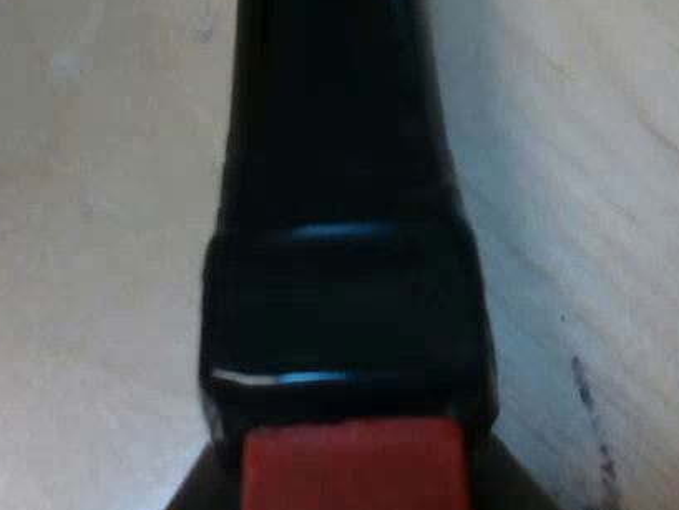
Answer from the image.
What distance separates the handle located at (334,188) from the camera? Depth: 100 mm.
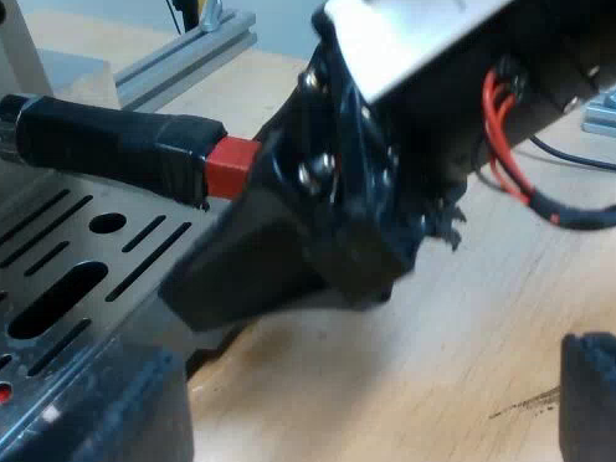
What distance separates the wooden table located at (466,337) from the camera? Depth: 399 mm.
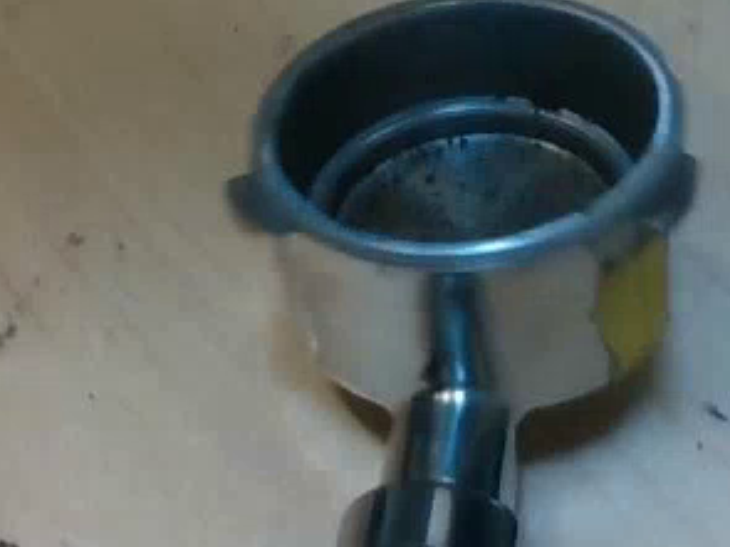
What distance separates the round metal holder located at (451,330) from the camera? Depth: 200 mm.
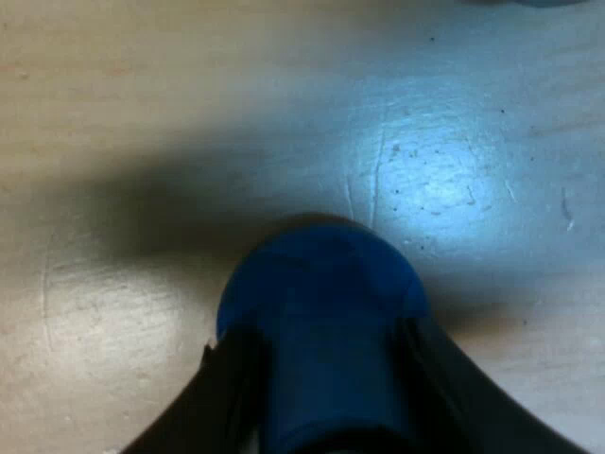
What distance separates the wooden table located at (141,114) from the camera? Depth: 130 mm.
